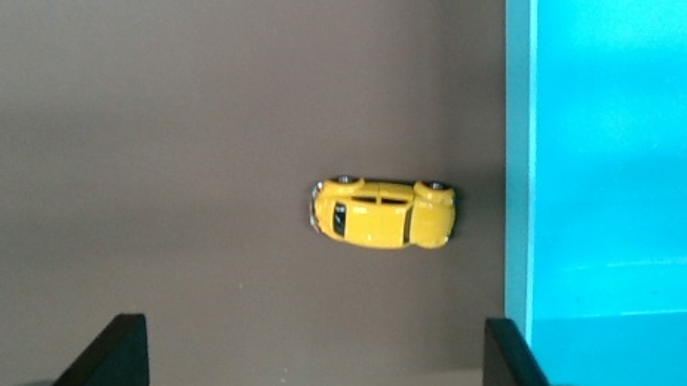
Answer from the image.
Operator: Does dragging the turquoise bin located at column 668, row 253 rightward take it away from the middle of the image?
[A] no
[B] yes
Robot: [B] yes
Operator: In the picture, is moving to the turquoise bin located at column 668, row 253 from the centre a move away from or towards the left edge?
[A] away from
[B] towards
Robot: [A] away from
